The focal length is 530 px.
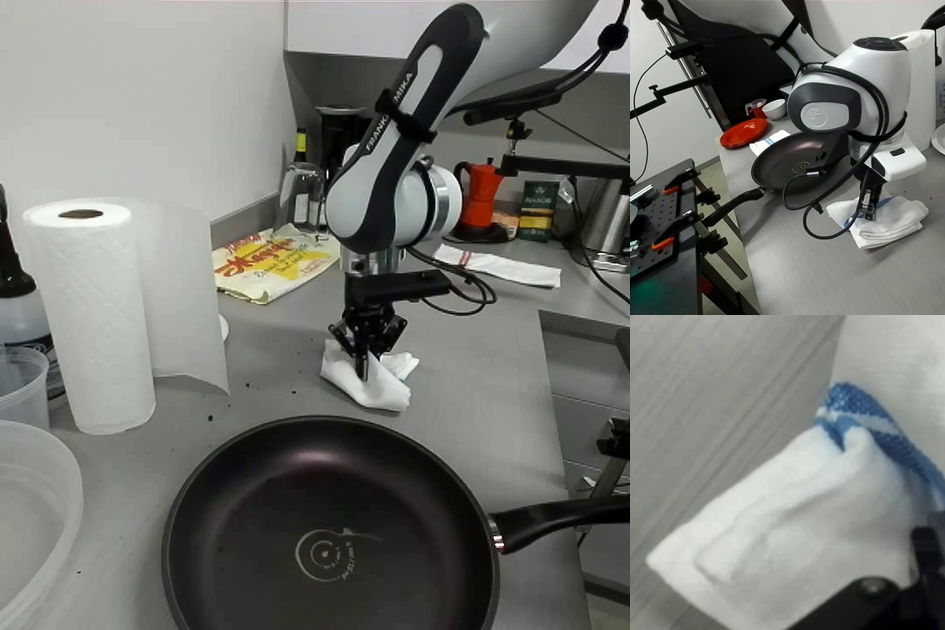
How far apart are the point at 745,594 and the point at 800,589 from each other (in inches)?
0.69

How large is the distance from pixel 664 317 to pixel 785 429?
0.053m

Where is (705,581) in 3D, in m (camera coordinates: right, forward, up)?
(-0.026, 0.176, -0.035)

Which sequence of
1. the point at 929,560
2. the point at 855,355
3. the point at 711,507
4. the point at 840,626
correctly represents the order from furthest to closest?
1. the point at 711,507
2. the point at 855,355
3. the point at 929,560
4. the point at 840,626

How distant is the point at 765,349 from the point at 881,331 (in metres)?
0.045

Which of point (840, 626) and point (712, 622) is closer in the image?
point (840, 626)

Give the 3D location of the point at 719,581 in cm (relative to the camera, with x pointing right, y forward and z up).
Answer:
(-2.1, 17.3, -3.4)

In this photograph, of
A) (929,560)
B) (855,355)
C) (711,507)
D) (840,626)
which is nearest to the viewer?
(840,626)

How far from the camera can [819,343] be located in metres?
0.176

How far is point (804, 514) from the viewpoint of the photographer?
0.554ft

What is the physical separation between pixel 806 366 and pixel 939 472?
0.061m

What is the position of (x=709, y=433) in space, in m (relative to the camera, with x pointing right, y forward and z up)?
(-0.025, 0.187, 0.013)

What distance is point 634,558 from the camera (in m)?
0.198

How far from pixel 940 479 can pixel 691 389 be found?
90 millimetres

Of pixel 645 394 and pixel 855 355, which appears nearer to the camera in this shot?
pixel 855 355

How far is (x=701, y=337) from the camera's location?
0.599 ft

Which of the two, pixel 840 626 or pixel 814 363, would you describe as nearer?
pixel 840 626

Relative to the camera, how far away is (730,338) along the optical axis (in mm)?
181

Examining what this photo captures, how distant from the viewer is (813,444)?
173 mm

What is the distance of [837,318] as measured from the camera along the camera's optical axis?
0.569 feet

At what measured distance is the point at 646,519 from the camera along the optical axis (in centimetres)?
19.5

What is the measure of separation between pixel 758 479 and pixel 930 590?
0.249ft

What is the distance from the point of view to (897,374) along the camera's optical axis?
5.76 inches
